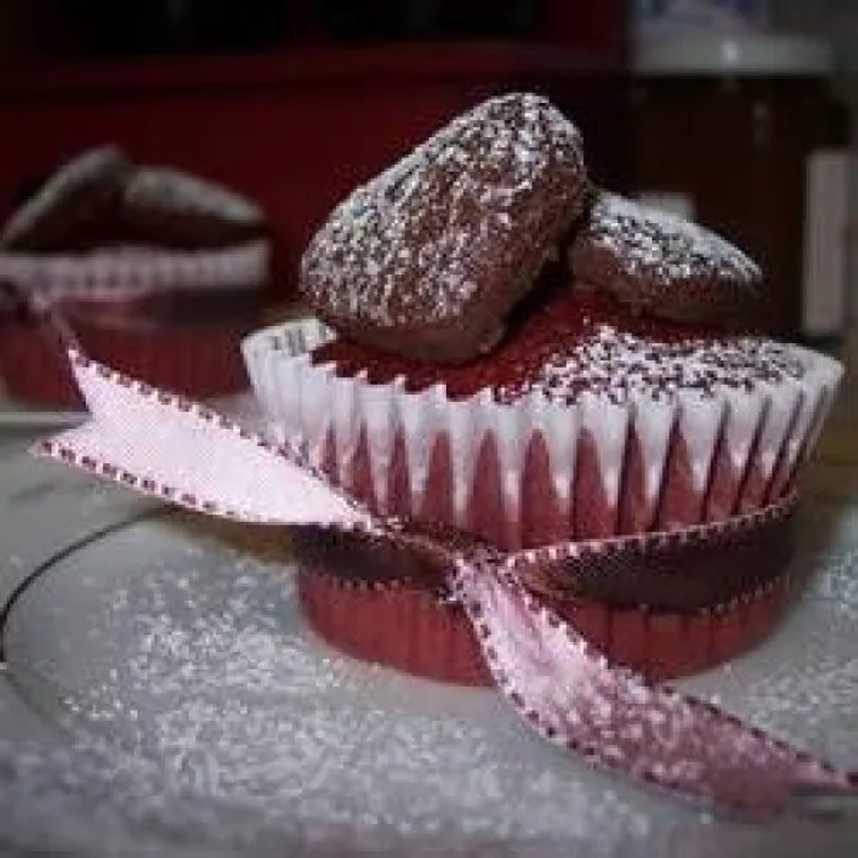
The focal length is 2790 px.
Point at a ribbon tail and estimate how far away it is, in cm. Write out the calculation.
Pixel: (634, 712)
Edges: (454, 587), (857, 807)
Apparent size = √((857 − 454)² + (807 − 587)²) = 459 px
True size ≈ 5.0 cm
Distance from the camera = focal length × true size / apparent size = 2790 × 5.0 / 459 = 30.4 cm
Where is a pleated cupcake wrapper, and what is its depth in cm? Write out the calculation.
Pixel: (569, 441)
Edges: (269, 423), (797, 462)
Apparent size = √((797 − 269)² + (462 − 423)²) = 529 px
True size ≈ 6.5 cm
Distance from the camera = focal length × true size / apparent size = 2790 × 6.5 / 529 = 34.3 cm
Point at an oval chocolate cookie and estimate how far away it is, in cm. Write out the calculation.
Pixel: (451, 233)
Edges: (339, 331), (571, 125)
Apparent size = √((571 − 339)² + (331 − 125)²) = 310 px
True size ≈ 3.7 cm
Distance from the camera = focal length × true size / apparent size = 2790 × 3.7 / 310 = 33.3 cm
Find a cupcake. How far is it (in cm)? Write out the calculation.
Pixel: (541, 402)
Edges: (339, 209), (772, 621)
Apparent size = √((772 − 339)² + (621 − 209)²) = 598 px
True size ≈ 7.4 cm
Distance from the camera = focal length × true size / apparent size = 2790 × 7.4 / 598 = 34.5 cm
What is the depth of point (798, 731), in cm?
32.7
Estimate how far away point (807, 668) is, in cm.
34.9
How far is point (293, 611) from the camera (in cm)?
37.4
